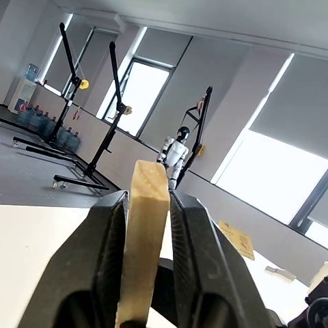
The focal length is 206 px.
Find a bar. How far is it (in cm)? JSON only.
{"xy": [145, 236], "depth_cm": 7.5}
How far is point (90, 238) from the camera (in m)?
0.06
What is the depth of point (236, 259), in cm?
6.2
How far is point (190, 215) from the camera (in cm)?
7.3
